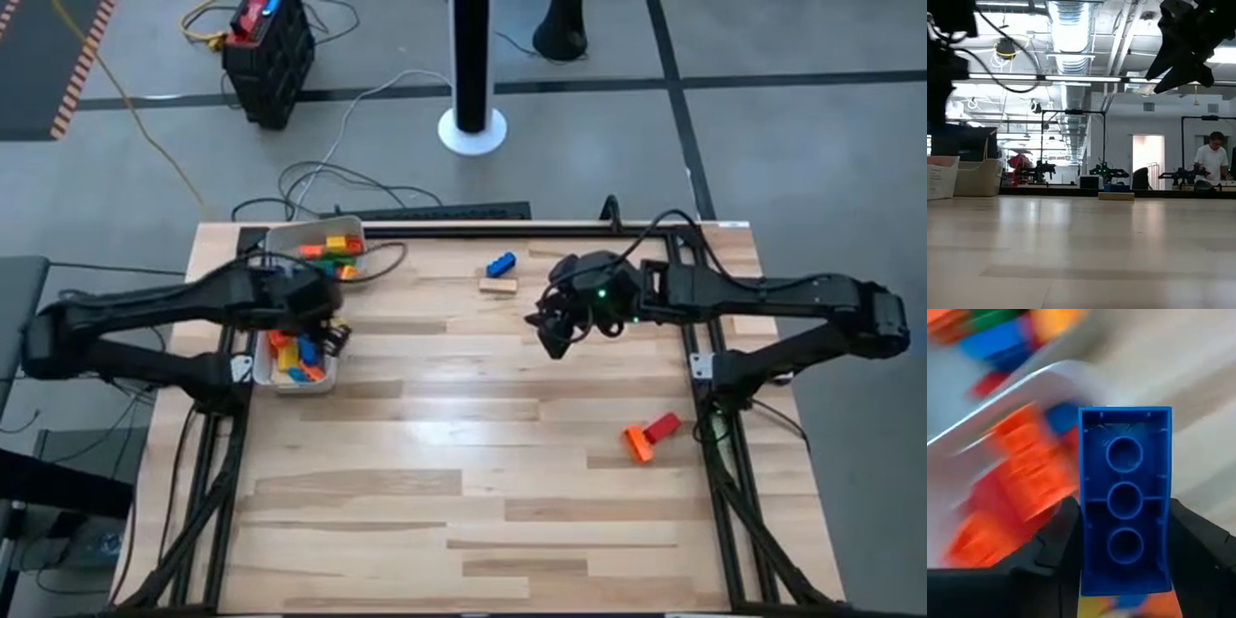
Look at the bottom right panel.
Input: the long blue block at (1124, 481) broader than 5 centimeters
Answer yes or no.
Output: no
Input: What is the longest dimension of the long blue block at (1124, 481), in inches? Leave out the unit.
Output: 2.5
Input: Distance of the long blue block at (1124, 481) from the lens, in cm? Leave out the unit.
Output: 10.0
